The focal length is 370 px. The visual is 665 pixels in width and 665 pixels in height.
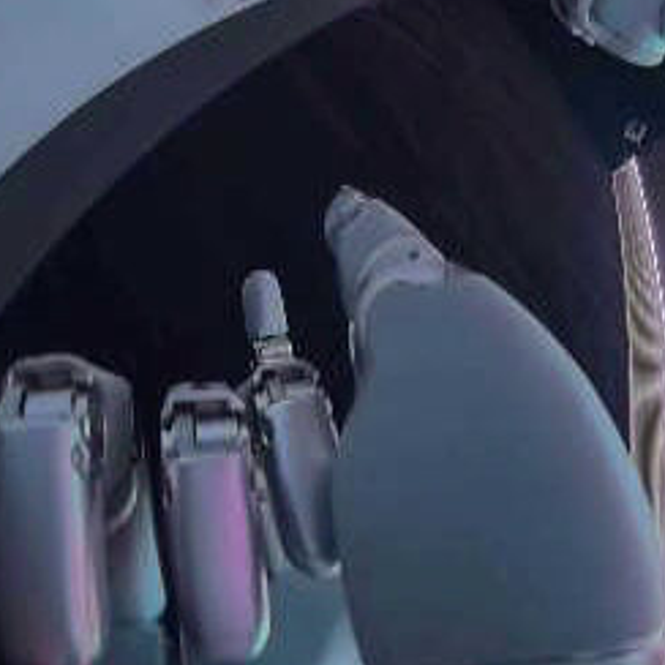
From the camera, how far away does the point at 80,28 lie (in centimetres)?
13.8

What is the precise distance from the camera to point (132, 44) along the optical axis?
0.600 feet

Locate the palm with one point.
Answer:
(461, 513)

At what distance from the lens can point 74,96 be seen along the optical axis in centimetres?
16.8

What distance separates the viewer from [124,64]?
188mm

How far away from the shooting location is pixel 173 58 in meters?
0.232

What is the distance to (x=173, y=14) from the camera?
195 mm

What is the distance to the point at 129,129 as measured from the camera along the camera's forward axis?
9.71 inches

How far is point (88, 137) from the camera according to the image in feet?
0.674
